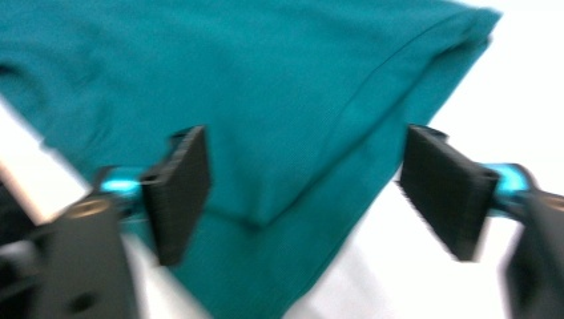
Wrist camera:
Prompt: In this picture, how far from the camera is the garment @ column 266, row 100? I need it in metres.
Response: approximately 0.158 metres

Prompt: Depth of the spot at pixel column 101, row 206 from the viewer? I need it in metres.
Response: approximately 0.069 metres

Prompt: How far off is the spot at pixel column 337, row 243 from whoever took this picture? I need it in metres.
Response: approximately 0.124 metres

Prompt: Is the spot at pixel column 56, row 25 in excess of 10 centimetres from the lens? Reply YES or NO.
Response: YES

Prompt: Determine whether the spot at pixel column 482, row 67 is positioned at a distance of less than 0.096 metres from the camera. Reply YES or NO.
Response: NO

